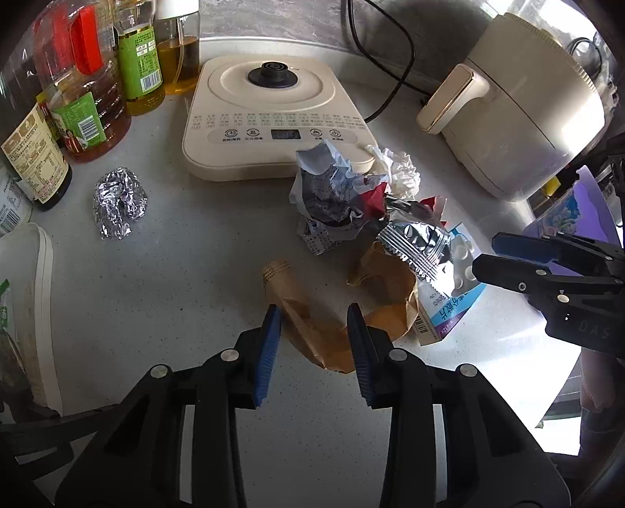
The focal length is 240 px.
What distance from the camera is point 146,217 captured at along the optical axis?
15.0 centimetres

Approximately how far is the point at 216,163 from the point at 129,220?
3.01 inches

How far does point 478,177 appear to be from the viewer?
0.26 m

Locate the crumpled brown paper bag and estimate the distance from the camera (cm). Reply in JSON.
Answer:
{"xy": [313, 332], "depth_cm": 12.4}

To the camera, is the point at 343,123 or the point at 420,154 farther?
the point at 420,154

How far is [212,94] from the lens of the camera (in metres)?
0.18

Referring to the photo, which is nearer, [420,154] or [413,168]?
[413,168]

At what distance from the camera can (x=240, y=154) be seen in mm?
159

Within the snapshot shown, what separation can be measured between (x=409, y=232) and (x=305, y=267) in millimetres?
76

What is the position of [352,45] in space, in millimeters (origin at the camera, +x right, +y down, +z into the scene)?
(59, -300, 252)

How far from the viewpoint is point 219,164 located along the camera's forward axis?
15.2 cm

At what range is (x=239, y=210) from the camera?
0.561 ft

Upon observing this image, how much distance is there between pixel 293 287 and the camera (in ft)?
0.45

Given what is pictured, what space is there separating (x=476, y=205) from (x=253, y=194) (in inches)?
10.62

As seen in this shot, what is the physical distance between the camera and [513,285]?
9.9cm

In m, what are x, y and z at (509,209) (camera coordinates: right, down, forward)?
(0.315, -0.066, 0.284)

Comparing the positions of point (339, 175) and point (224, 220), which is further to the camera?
point (224, 220)

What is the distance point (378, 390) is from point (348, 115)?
230mm
